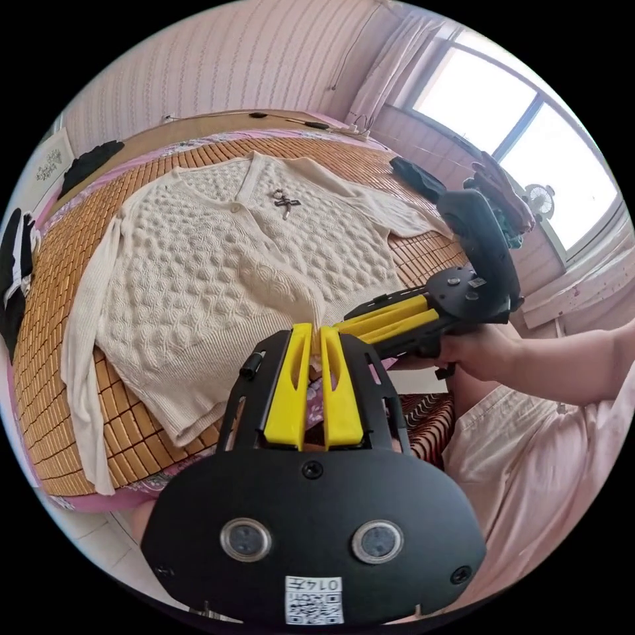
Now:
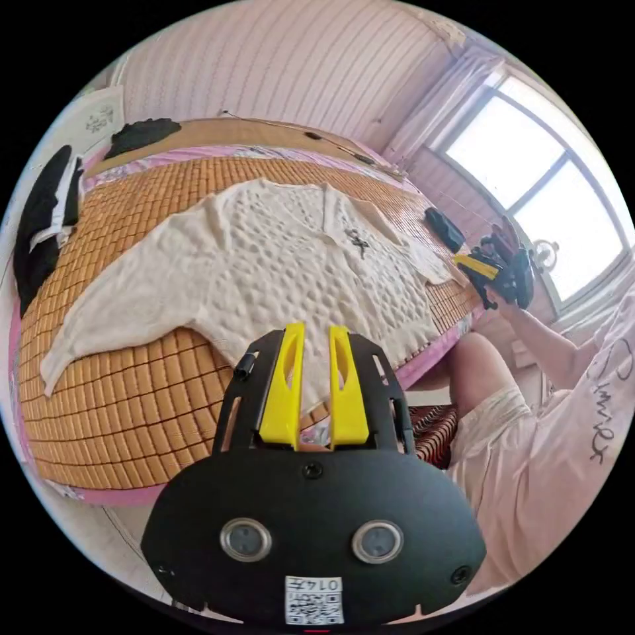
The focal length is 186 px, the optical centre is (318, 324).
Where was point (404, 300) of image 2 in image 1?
[352, 262]
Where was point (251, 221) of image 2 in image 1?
[152, 216]
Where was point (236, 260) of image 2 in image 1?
[131, 261]
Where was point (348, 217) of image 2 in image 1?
[278, 179]
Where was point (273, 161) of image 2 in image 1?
[200, 149]
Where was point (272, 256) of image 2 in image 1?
[164, 246]
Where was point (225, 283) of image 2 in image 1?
[116, 291]
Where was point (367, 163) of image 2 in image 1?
[320, 128]
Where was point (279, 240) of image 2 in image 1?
[177, 225]
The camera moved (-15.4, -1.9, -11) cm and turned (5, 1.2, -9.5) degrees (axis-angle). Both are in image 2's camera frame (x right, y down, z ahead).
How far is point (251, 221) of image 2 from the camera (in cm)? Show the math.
In image 1: (152, 216)
Lens distortion: too large to triangulate
Depth ≈ 38.1 cm
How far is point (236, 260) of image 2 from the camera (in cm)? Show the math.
In image 1: (131, 261)
Lens distortion: too large to triangulate
Depth ≈ 32.1 cm
